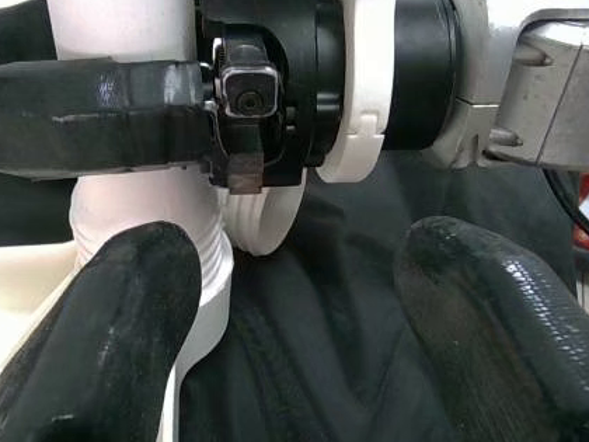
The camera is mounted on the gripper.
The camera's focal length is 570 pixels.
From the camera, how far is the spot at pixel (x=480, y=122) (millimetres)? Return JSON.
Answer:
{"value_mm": 153}
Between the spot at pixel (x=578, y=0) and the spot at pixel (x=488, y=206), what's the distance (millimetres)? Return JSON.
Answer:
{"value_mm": 149}
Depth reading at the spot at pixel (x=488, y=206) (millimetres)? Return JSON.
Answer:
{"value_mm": 286}
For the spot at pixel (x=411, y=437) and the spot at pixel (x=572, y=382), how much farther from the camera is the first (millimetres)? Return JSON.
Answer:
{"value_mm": 135}
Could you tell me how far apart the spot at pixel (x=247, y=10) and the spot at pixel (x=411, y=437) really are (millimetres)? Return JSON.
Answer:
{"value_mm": 147}
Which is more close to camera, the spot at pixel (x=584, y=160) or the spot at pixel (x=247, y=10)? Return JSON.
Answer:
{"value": "spot at pixel (x=247, y=10)"}
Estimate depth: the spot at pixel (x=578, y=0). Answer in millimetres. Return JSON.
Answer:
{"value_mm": 147}
